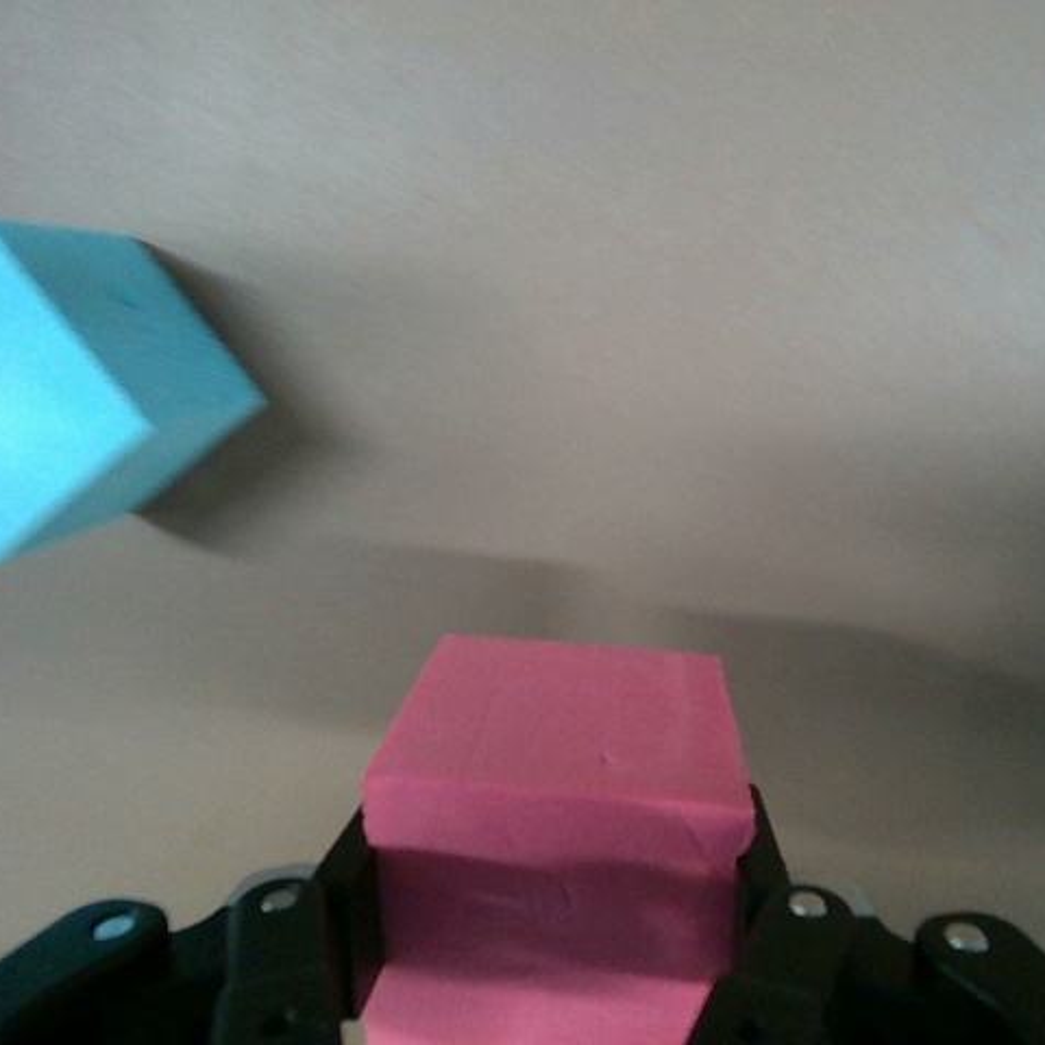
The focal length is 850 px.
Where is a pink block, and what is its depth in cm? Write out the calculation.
Pixel: (560, 800)
Edges: (371, 840), (750, 840)
Size in the image = 750 - 371 = 379 px
True size ≈ 6.0 cm
Depth = focal length * true size / size in the image = 850 * 6.0 / 379 = 13.5 cm
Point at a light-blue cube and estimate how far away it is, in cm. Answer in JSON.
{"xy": [72, 382], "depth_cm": 19.1}
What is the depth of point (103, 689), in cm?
27.8
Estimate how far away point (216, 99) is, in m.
0.228
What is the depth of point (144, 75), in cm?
22.7
